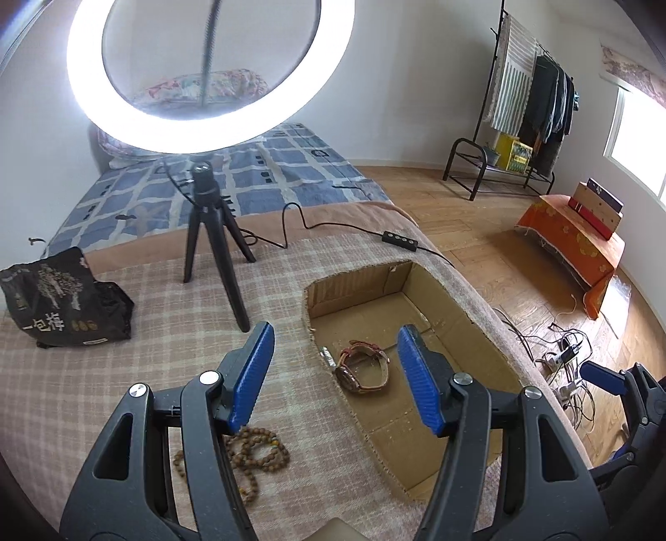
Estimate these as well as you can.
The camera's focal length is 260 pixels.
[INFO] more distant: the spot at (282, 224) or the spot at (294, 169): the spot at (294, 169)
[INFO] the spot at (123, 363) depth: 0.228 meters
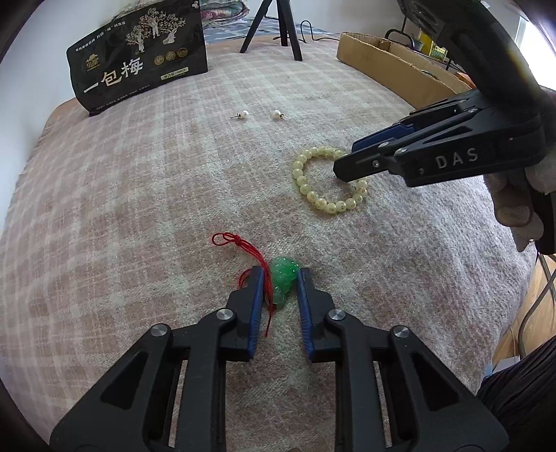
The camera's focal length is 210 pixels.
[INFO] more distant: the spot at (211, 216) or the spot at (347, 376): the spot at (211, 216)
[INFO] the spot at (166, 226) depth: 0.134 meters
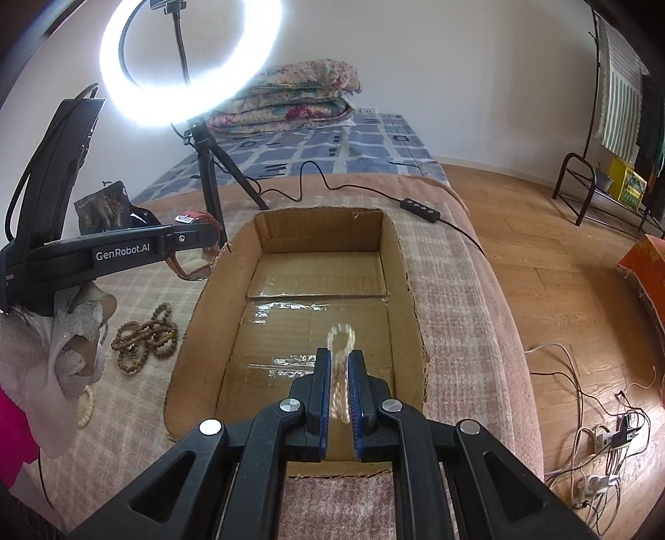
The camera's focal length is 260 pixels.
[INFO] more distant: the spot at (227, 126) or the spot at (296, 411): the spot at (227, 126)
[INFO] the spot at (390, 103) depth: 1.193 meters
